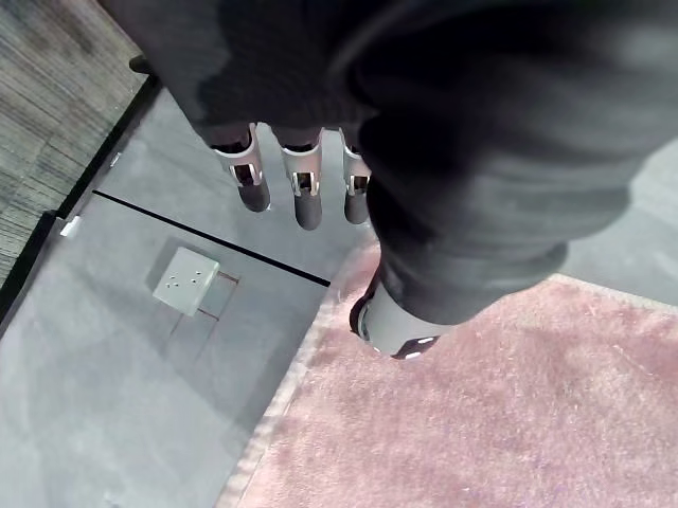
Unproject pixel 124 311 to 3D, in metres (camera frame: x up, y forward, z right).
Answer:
(-0.074, 0.506, -0.353)

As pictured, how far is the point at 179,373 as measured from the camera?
43.9 cm

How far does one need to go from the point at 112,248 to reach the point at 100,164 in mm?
208

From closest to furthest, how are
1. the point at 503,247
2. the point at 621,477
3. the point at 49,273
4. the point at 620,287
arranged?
the point at 503,247 < the point at 621,477 < the point at 620,287 < the point at 49,273

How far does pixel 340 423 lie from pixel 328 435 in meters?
0.02

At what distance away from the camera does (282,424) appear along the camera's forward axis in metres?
0.37

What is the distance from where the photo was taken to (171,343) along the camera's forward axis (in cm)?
45.9

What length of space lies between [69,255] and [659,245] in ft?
2.88

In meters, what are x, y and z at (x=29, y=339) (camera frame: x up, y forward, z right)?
(-0.131, 0.557, -0.560)

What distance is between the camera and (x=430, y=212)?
0.06 meters

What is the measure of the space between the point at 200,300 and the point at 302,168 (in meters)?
0.38

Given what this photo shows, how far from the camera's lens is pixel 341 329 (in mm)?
359

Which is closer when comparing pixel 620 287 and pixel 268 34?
pixel 268 34

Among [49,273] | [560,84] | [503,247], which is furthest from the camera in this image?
[49,273]

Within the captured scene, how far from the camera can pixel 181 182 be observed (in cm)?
55.6

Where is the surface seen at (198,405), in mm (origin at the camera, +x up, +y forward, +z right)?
(-183, 415, -194)

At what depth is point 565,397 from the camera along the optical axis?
271mm

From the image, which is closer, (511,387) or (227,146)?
(227,146)

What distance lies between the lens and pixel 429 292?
8.1cm

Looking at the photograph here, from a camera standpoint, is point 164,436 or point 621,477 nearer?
point 621,477

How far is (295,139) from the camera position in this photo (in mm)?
129

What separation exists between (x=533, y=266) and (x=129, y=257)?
621mm

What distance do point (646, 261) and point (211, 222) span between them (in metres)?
0.56
